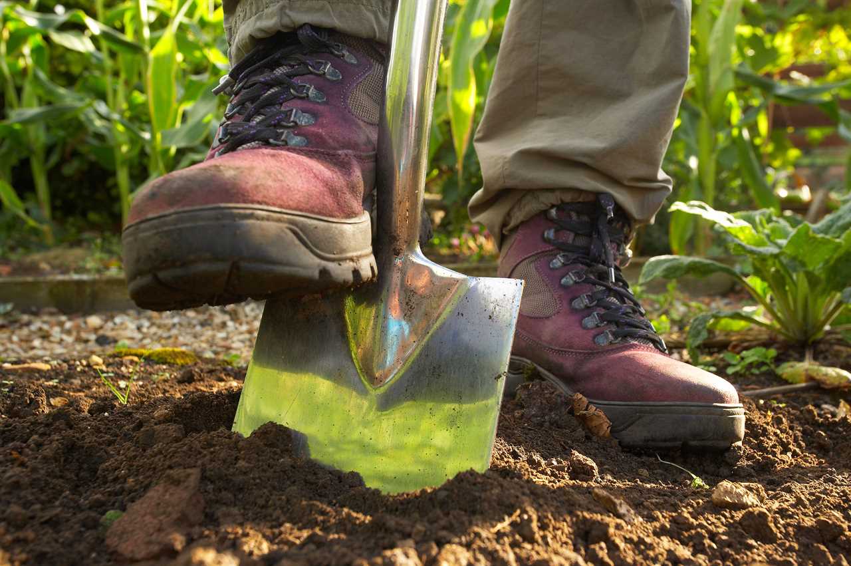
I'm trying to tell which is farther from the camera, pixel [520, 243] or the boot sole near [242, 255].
pixel [520, 243]
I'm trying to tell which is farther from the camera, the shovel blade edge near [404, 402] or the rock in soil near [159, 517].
shovel blade edge
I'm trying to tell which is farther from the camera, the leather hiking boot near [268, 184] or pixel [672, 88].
pixel [672, 88]
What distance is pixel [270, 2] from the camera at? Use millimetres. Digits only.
863
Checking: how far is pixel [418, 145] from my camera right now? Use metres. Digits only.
0.855
